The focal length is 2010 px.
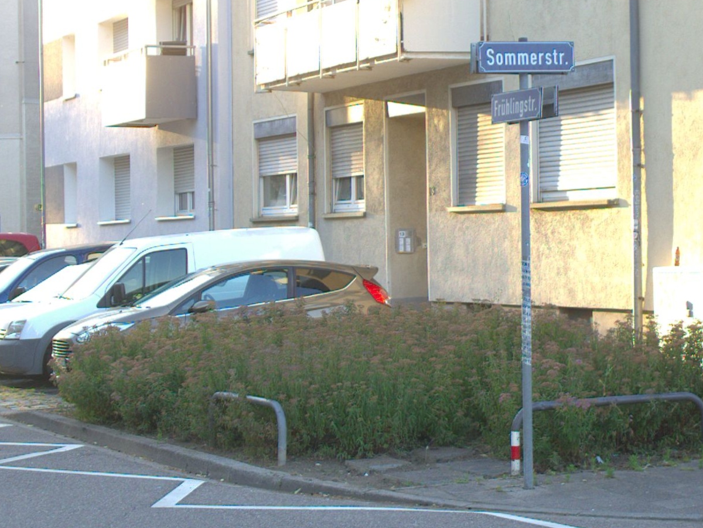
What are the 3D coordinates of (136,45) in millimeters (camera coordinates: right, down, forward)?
(-4459, -4491, 41480)

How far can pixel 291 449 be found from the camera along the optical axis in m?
15.0

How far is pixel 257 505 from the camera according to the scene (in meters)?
12.4

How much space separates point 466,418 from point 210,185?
2224 cm

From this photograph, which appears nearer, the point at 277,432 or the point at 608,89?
the point at 277,432

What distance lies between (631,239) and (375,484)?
392 inches

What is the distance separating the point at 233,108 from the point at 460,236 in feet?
29.4

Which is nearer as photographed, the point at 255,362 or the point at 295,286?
the point at 255,362

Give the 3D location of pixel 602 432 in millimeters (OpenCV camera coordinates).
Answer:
(1766, 1172, 14134)

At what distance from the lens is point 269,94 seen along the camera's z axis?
3367 centimetres

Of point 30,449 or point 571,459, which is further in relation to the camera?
point 30,449

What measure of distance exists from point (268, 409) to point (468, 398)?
158cm

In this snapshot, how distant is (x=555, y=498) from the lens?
41.9 ft

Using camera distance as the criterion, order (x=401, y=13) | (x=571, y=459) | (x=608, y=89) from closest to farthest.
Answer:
(x=571, y=459) → (x=608, y=89) → (x=401, y=13)

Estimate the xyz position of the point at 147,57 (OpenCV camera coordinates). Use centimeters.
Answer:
(-386, -389, 3803)

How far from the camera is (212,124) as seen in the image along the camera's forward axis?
36020mm

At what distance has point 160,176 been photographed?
38.9 m

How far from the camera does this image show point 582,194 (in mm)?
24138

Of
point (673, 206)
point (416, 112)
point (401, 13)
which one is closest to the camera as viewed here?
point (673, 206)

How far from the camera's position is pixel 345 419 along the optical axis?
14.9 meters

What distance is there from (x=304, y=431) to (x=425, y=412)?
3.10 ft

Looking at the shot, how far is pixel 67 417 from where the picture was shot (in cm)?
1891

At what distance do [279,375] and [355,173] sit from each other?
1571 cm
